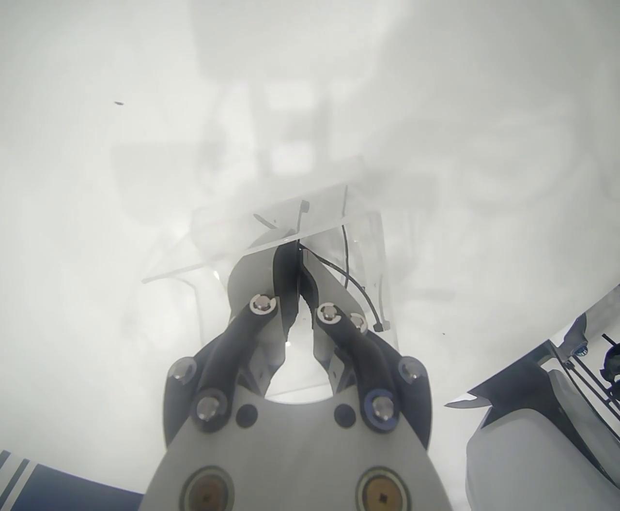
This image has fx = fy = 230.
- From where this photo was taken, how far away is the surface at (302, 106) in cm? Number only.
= 9.7
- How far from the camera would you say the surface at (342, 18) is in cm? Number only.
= 8.2
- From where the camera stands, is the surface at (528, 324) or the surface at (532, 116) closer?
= surface at (532, 116)
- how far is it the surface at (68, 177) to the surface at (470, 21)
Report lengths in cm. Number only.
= 19.4
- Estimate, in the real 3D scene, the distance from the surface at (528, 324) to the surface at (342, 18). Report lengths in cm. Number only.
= 23.1
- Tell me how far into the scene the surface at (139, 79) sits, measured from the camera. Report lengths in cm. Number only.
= 9.0
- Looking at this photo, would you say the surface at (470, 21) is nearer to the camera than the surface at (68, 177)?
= yes
